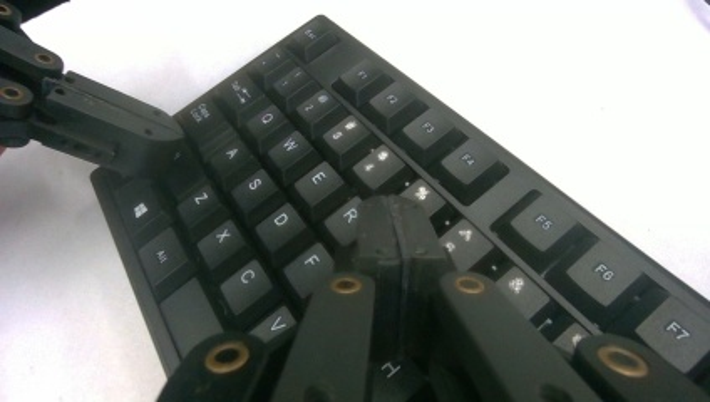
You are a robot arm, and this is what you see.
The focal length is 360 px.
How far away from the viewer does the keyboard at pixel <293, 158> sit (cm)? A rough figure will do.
The keyboard at pixel <293, 158> sits about 13cm away.
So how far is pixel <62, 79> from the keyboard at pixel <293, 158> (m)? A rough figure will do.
About 0.08m apart.
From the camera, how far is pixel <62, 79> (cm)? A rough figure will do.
Around 12cm.
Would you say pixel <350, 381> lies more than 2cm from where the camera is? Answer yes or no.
yes
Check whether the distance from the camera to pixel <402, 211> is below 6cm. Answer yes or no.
no
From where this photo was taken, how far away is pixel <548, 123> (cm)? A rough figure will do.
Looks like 14cm.
